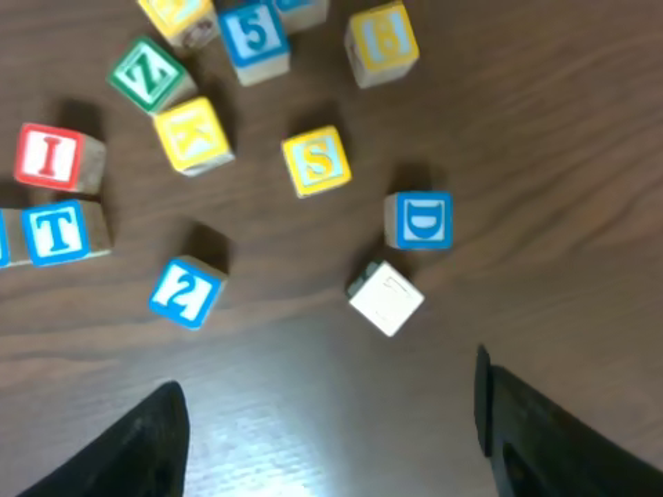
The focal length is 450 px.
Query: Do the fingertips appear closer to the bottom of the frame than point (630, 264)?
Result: Yes.
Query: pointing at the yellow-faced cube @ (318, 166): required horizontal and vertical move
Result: The sideways and vertical offset from the gripper's axis to the yellow-faced cube @ (318, 166) is 0.1in to the left and 0.4in up.
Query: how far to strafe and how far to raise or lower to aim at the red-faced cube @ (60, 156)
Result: Pointing the fingers straight at the red-faced cube @ (60, 156) calls for a shift of 5.3in to the left and 0.7in up.
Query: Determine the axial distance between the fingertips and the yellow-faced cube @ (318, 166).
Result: In the gripper's forward direction, the gap from the tips to the yellow-faced cube @ (318, 166) measures 6.5in.
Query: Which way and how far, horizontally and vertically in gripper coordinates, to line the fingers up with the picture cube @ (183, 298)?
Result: To line the gripper up with the picture cube @ (183, 298) in its own frame, it should move 2.9in to the left and 2.1in down.
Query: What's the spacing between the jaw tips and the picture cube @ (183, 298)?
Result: The picture cube @ (183, 298) lies roughly 6.4in from the fingertips.
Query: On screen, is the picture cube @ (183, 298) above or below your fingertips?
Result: In the photo, the picture cube @ (183, 298) is above the fingertips.
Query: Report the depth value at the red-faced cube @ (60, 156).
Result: The estimated depth of the red-faced cube @ (60, 156) from the camera is 9.0in.
